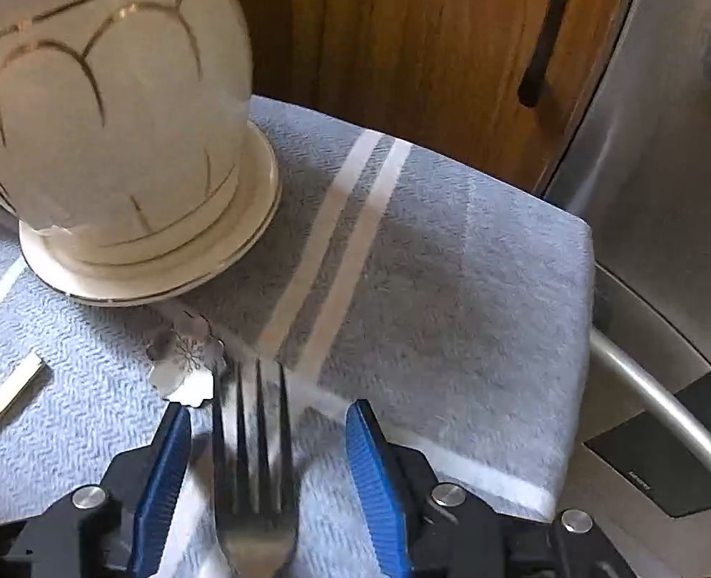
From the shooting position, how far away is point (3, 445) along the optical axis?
0.104 metres

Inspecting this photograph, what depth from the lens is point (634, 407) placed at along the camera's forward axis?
1.114 feet

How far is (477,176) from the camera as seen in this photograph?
19.6 cm

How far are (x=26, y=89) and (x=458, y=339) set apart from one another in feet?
0.472

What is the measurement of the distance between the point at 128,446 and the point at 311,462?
57 millimetres

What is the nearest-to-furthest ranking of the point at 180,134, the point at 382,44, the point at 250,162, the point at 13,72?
the point at 13,72 < the point at 180,134 < the point at 250,162 < the point at 382,44

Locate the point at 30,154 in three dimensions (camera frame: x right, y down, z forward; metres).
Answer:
(-0.069, -0.031, 0.073)

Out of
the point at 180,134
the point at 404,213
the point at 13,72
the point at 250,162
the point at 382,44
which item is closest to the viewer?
the point at 13,72

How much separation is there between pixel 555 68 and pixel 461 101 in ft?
0.244

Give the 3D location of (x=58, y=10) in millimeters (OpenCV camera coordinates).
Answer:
(-52, -55, 56)

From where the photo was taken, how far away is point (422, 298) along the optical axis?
15.6cm

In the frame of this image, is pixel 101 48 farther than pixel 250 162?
No

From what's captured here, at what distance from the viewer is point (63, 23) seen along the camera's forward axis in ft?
0.192

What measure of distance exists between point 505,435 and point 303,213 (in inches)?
4.30

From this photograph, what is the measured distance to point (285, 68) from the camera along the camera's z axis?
333 mm

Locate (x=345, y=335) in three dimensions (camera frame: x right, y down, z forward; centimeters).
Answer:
(-0.3, 1.5, 14.4)

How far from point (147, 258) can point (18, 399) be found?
2.75 inches

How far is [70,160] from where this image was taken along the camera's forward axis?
79 mm

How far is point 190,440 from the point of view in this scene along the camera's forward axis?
111 millimetres

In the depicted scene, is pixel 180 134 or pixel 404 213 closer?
pixel 180 134

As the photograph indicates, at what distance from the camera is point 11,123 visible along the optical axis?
2.60 inches

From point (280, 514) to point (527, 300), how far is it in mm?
117

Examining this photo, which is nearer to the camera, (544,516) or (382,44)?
(544,516)
